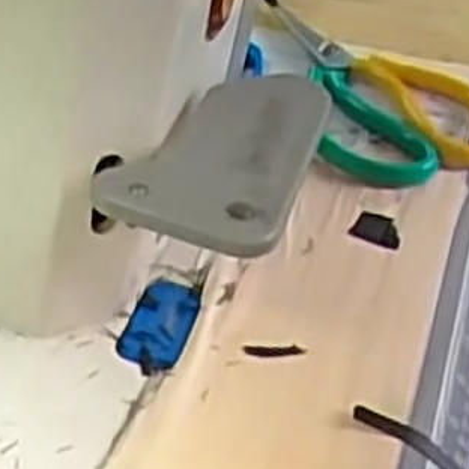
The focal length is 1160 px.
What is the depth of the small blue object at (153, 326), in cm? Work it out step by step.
Edges: (189, 284), (144, 373)
True size ≈ 4.4 cm
Size in pixels = √((189 - 144)² + (373 - 284)²) = 100 px
Depth = focal length · true size / size in pixels = 1160 · 4.4 / 100 = 51.0 cm
